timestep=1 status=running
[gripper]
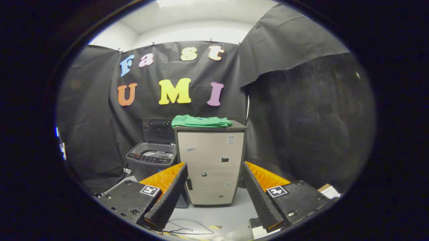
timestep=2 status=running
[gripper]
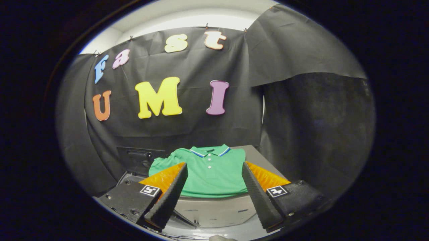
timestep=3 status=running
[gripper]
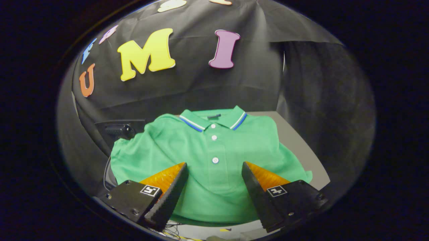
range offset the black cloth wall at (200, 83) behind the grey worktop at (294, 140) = 34.5 centimeters
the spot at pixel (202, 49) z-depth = 40.7 centimeters
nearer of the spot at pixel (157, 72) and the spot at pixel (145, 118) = the spot at pixel (157, 72)
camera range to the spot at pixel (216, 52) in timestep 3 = 42.5 centimeters
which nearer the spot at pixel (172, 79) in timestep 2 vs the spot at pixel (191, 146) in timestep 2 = the spot at pixel (172, 79) in timestep 2
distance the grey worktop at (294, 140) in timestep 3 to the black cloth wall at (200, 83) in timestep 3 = 52.2 centimeters
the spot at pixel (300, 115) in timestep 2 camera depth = 49.3 centimeters
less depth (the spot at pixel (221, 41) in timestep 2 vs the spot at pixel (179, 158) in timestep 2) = the spot at pixel (179, 158) in timestep 2
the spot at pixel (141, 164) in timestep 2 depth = 47.0 centimeters
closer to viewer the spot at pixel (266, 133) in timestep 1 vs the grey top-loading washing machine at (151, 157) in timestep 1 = the grey top-loading washing machine at (151, 157) in timestep 1
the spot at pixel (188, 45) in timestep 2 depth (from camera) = 62.3 centimeters
